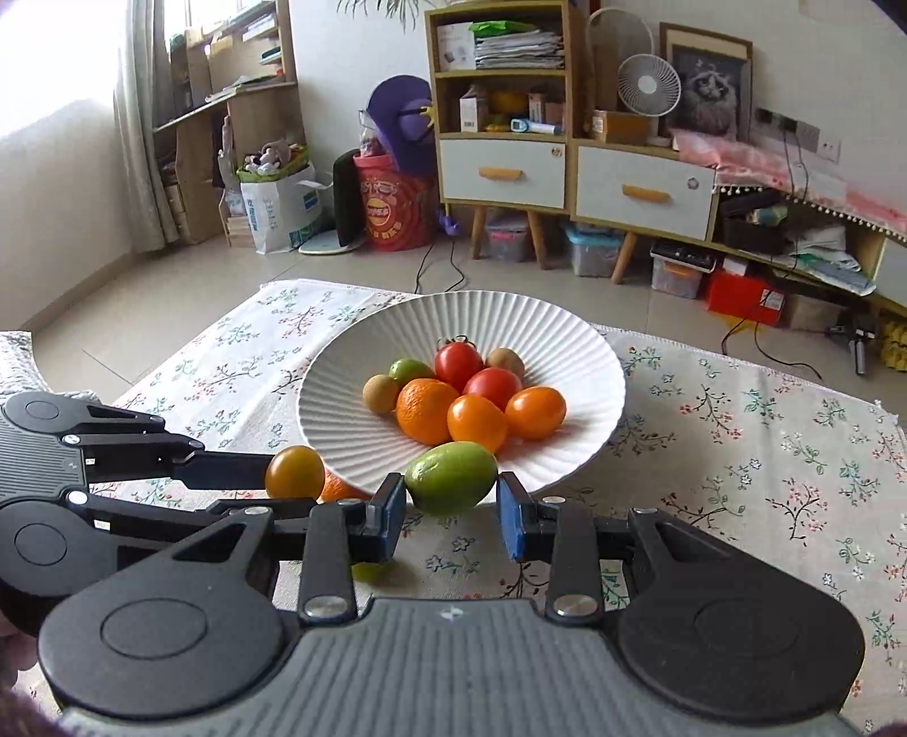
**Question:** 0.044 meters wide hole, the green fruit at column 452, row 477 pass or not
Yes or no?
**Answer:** Yes.

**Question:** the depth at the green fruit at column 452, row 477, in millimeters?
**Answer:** 135 millimeters.

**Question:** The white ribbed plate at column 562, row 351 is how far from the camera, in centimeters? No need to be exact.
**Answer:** 30 centimeters.

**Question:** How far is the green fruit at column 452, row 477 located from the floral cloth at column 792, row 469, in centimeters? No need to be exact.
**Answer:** 26 centimeters.

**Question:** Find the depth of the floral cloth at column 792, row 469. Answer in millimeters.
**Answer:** 225 millimeters.

